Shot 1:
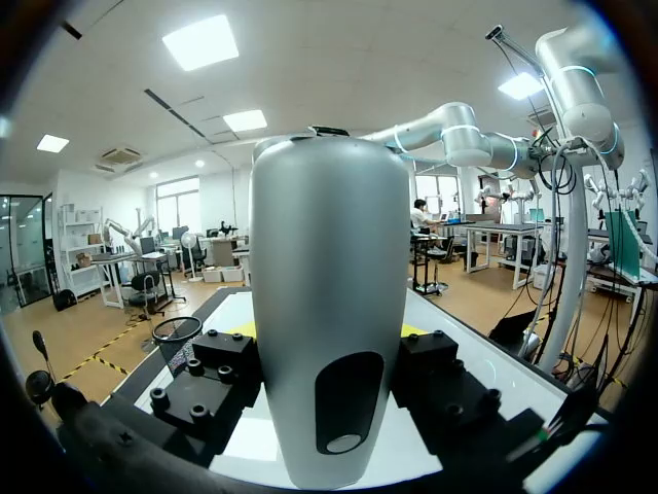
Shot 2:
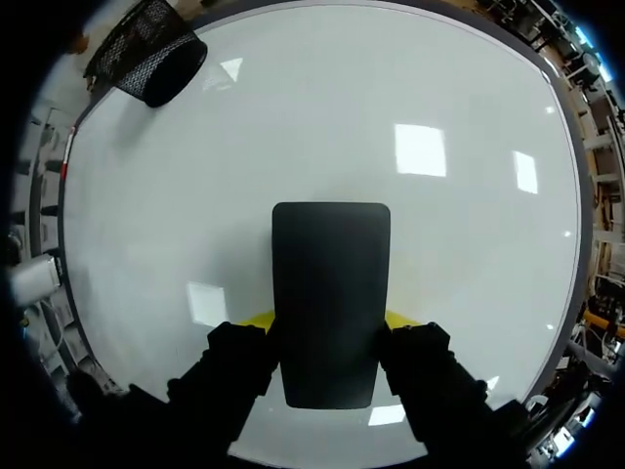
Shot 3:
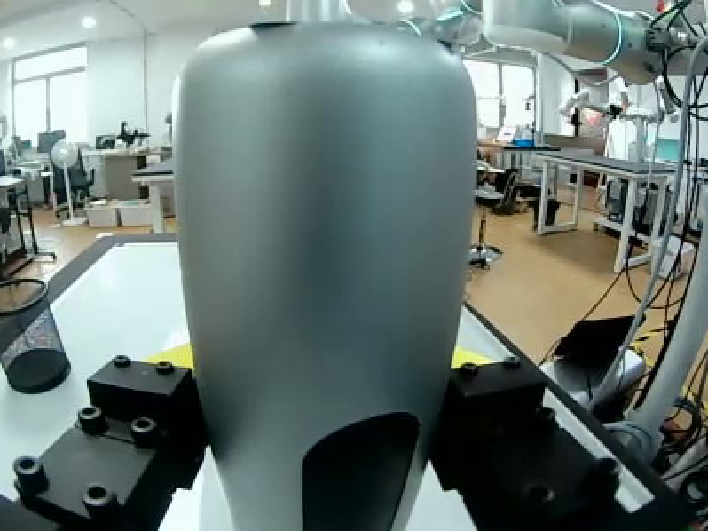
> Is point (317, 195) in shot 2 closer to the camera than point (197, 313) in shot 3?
no
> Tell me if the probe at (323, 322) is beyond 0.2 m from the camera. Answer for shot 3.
no
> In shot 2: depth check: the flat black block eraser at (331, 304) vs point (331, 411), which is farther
point (331, 411)
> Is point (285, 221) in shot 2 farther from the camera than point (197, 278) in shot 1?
no
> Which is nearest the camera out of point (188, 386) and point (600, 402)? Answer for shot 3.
point (188, 386)
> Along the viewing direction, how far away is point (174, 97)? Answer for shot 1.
1.66 m
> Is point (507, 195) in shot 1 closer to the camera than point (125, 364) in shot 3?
no
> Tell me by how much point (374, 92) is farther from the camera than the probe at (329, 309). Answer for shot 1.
2.29 m
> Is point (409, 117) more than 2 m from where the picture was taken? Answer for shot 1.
yes
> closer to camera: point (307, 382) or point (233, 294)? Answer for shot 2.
point (307, 382)
